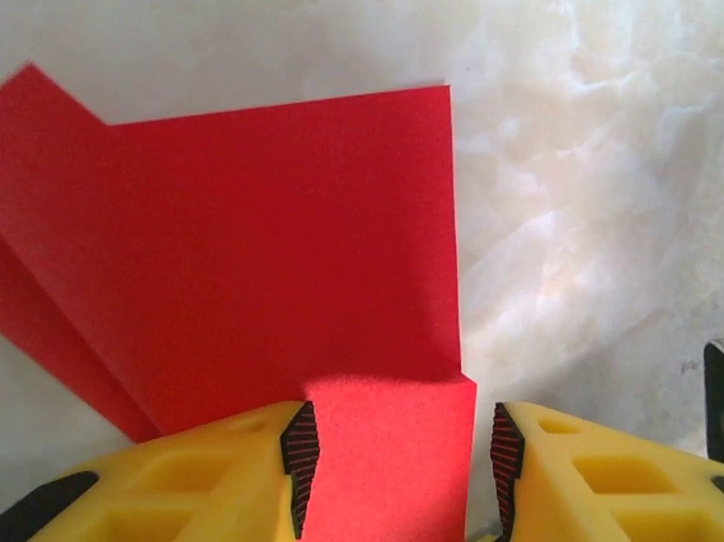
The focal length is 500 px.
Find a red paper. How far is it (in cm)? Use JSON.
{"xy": [244, 259], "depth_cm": 7.7}
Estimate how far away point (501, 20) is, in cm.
9.1
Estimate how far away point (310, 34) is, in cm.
7.3
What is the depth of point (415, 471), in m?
0.117
